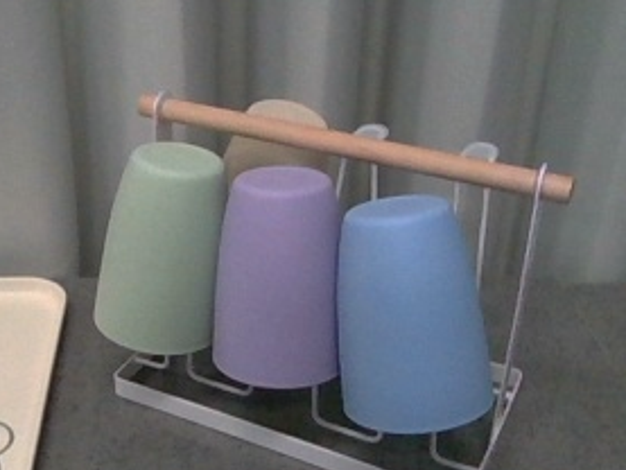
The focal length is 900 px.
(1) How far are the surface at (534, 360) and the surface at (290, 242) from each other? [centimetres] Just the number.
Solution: 25.9
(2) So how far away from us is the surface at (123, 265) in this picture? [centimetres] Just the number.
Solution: 50.5
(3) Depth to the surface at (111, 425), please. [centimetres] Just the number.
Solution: 55.0
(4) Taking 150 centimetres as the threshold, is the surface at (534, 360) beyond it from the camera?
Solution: nope
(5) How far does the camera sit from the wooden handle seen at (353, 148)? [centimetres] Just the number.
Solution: 52.7
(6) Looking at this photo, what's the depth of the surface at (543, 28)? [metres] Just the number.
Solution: 0.692
